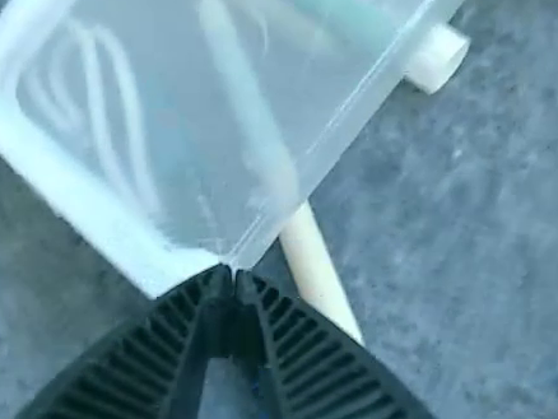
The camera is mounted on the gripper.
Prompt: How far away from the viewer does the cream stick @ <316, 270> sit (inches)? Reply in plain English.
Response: From the viewpoint of this photo, the cream stick @ <316, 270> is 6.7 in away.

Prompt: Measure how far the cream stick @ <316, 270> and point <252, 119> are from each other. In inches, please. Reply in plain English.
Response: From the cream stick @ <316, 270> to point <252, 119> it is 2.2 in.

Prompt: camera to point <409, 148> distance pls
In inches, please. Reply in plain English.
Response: Point <409, 148> appears at a camera distance of 7.1 in.

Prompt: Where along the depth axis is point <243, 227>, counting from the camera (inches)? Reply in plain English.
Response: The z-distance from the camera to point <243, 227> is 7.1 in.

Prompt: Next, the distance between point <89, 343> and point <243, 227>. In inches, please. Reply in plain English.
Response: The distance from point <89, 343> to point <243, 227> is 2.3 in.

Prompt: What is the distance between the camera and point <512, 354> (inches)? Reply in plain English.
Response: From where the picture was taken, point <512, 354> is about 6.4 in away.

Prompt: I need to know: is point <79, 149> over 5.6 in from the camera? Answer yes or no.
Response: yes

